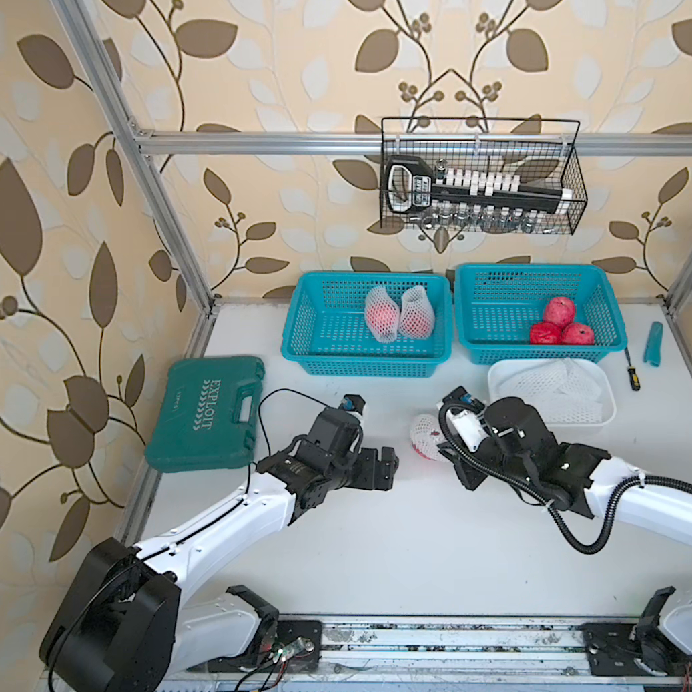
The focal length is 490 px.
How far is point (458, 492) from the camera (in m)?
0.740
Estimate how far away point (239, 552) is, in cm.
52.8
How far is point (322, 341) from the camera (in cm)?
115.0
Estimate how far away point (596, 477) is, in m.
0.577
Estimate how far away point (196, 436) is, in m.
0.943
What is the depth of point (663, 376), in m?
1.091
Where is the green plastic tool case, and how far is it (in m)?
(208, 416), 0.965 m
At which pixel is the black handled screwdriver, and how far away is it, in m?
(635, 382), 1.062 m
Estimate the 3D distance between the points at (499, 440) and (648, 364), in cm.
62.6
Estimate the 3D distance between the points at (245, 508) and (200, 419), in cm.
48.2
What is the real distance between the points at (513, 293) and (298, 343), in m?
0.529
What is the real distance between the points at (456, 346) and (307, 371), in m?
0.326
